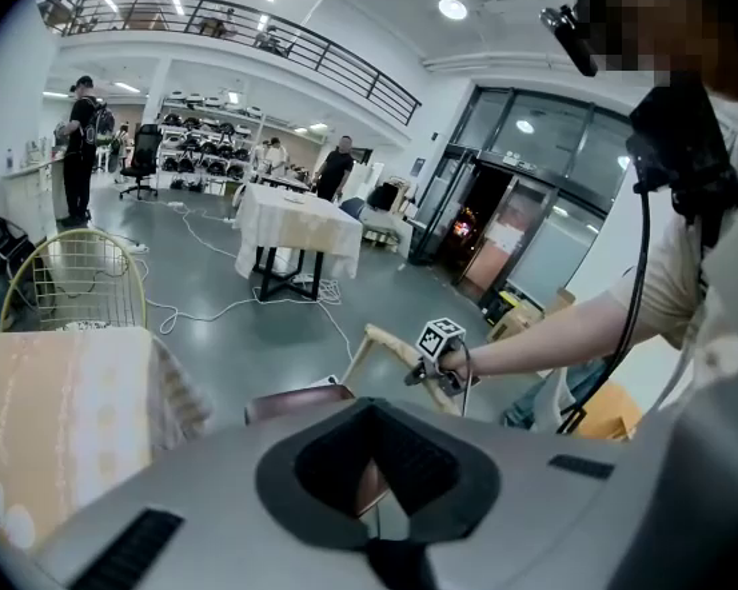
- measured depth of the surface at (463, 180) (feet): 11.1
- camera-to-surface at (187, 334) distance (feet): 3.0
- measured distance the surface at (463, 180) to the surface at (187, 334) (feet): 14.7
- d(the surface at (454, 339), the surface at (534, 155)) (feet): 14.2
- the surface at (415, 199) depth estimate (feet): 13.7
